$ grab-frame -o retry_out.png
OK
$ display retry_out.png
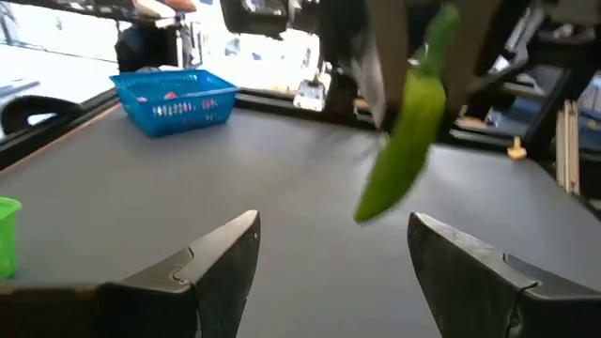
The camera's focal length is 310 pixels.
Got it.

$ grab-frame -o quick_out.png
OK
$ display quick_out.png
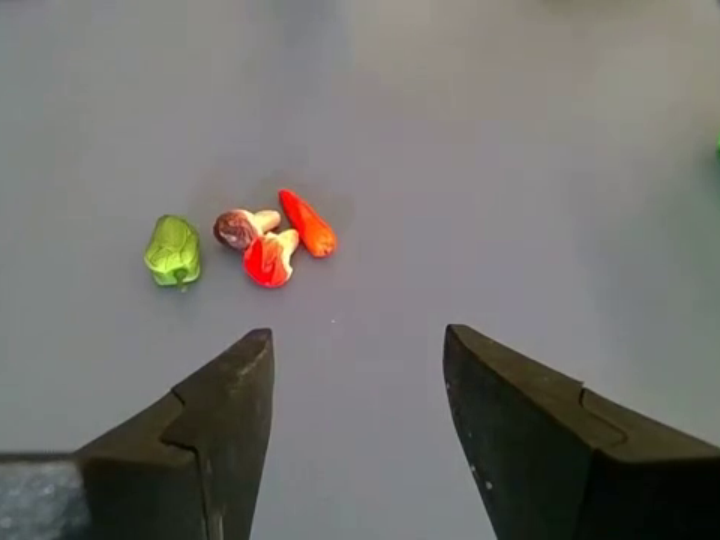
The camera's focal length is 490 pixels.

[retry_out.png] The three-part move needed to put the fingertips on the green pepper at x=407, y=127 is two centimetres right, four centimetres up and two centimetres back.
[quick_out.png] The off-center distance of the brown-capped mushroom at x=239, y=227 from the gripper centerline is five centimetres left.
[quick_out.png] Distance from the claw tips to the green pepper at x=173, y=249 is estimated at sixteen centimetres.
